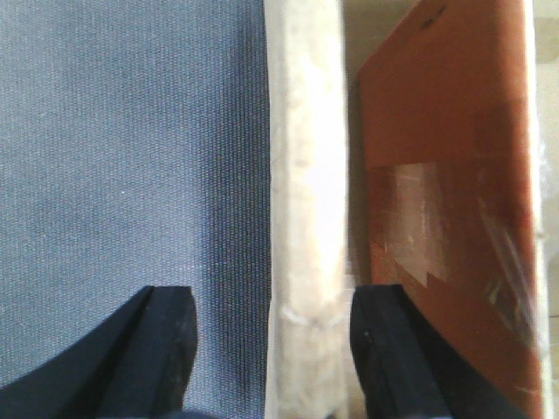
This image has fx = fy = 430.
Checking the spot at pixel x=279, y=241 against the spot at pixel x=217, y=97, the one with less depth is the spot at pixel x=279, y=241.
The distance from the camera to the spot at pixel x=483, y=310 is 11 cm.
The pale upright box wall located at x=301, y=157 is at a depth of 9 cm.
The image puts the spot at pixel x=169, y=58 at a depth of 24 cm.
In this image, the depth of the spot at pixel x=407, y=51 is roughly 14 cm.
